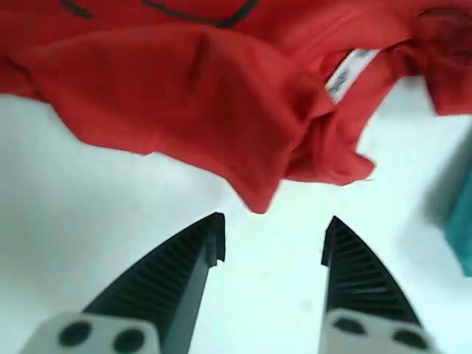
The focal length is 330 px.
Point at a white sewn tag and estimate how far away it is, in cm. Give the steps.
Location: (346, 73)
Endpoints: (340, 63), (357, 77)
Span in pixels = √((357 - 340)² + (77 - 63)²) = 22 px
Real span ≈ 1.1 cm
Distance from the camera = focal length × real span / span in pixels = 330 × 1.1 / 22 = 16.5 cm
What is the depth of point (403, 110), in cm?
16.4
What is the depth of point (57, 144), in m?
0.173
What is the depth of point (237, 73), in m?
0.132
